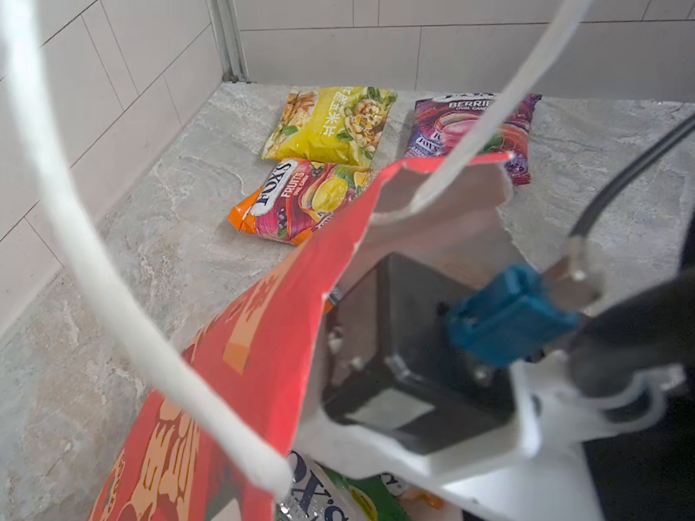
How much distance separates the camera from the spot at column 153, row 299 (centimetres)?
Around 45.3 centimetres
From this vantage point, how far off is the spot at column 541, row 184 (centimetres)?
Around 54.3 centimetres
Can you estimate how far the red paper bag at column 165, row 514 is from the spot at column 146, row 448 (centimetres)?
Around 4.6 centimetres
